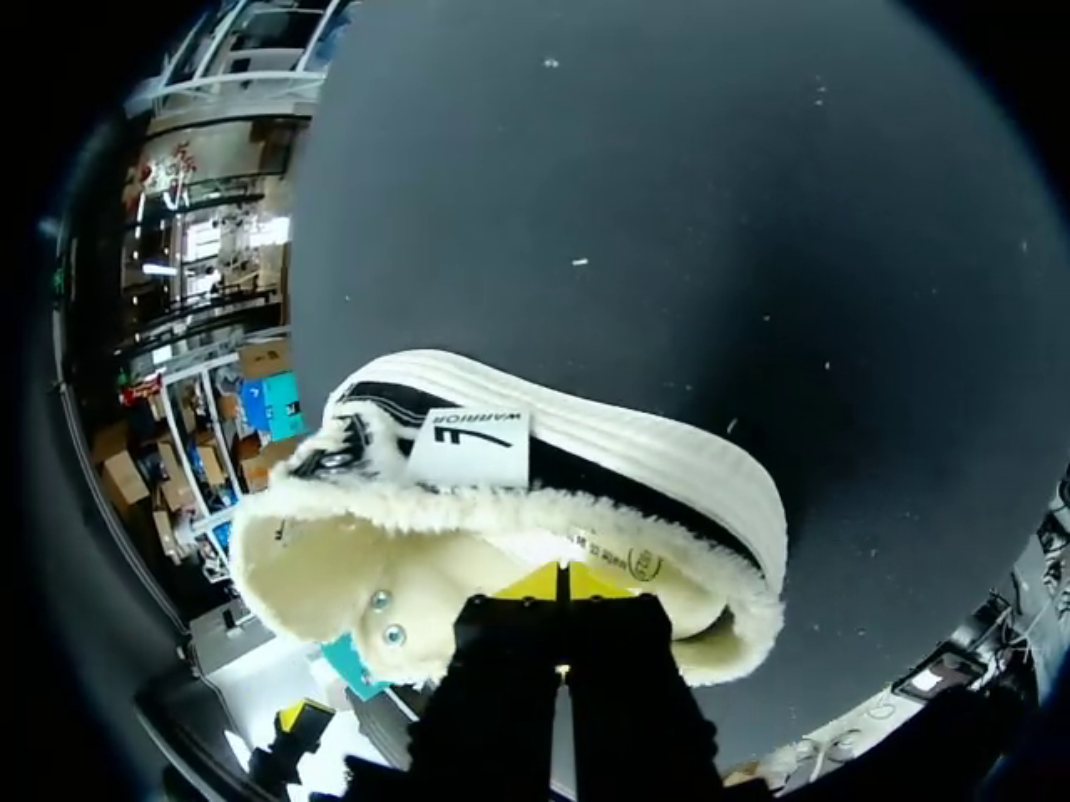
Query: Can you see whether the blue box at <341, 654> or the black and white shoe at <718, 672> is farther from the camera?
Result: The blue box.
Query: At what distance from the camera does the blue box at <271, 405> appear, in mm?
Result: Approximately 1049 mm.
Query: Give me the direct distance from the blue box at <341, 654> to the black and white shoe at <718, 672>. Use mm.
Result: Approximately 563 mm.
